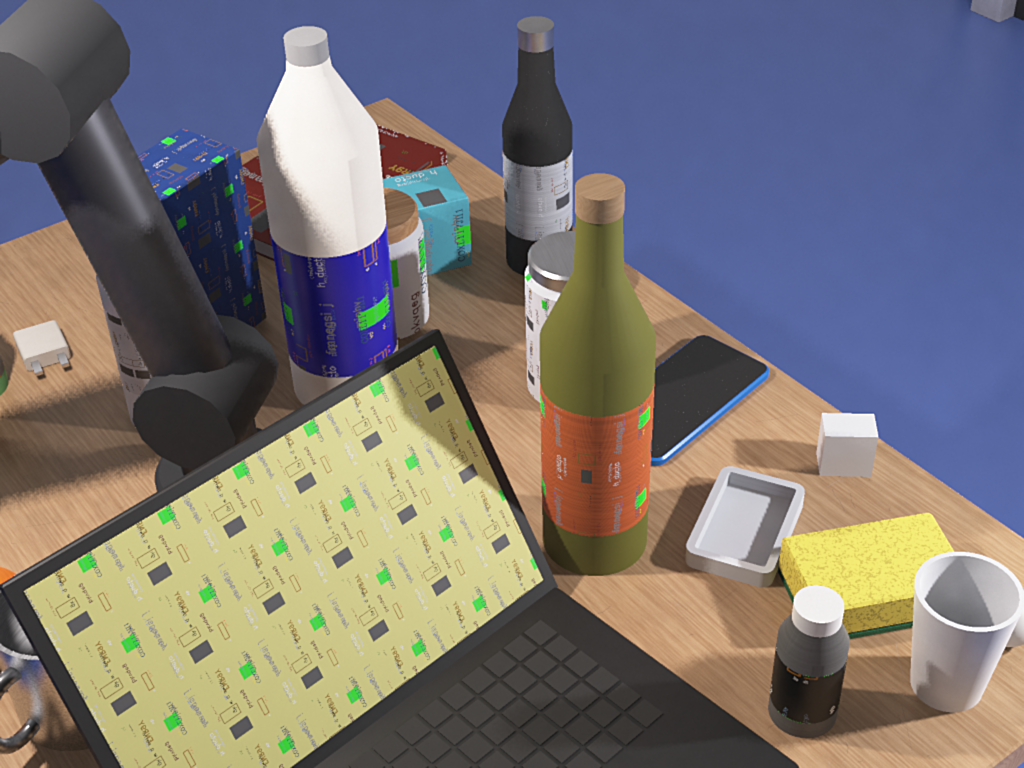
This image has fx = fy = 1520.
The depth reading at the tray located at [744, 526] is 1109 millimetres.
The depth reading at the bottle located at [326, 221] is 1100 millimetres.
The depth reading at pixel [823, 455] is 1139 millimetres.
